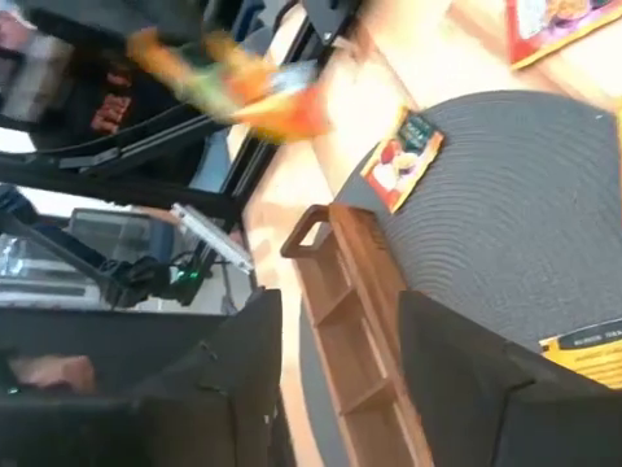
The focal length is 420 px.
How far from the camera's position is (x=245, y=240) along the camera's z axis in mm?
654

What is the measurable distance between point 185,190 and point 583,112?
506 millimetres

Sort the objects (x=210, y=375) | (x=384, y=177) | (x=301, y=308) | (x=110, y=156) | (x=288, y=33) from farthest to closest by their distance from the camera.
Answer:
(x=288, y=33)
(x=110, y=156)
(x=301, y=308)
(x=384, y=177)
(x=210, y=375)

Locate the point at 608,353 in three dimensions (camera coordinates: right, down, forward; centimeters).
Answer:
(15.4, 6.2, 21.8)

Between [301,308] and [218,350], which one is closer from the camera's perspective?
[218,350]

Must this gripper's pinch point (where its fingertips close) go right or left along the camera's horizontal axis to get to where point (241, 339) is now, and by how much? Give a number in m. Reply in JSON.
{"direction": "left", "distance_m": 0.021}

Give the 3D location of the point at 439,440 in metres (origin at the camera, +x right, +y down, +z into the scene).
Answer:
(0.026, 0.041, 0.083)

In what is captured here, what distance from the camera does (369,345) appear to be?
0.36 meters

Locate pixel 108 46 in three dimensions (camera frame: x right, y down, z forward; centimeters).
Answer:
(-9.3, -8.6, 19.0)

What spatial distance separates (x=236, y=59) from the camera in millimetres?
160

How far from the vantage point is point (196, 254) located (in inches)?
31.08

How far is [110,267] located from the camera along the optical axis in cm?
74.6

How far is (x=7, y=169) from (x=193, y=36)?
0.47m

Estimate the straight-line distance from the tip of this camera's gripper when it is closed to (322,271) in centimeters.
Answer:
29.2

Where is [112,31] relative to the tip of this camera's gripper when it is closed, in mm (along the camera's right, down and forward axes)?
(-90, -102, 60)

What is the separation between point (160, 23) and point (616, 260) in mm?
250

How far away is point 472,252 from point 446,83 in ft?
0.47

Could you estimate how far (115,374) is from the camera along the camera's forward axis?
2.03 metres

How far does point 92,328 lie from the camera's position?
2137mm

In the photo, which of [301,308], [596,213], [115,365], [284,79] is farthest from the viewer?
[115,365]

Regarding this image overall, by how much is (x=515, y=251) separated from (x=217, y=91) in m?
0.21

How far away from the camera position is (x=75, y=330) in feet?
6.86

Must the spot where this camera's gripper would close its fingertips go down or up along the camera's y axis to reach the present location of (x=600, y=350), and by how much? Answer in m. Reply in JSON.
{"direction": "down", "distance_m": 0.042}

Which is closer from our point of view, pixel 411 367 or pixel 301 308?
pixel 411 367

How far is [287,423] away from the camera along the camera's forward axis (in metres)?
0.48

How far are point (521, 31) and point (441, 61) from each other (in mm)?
73

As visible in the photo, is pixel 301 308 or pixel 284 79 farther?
pixel 301 308
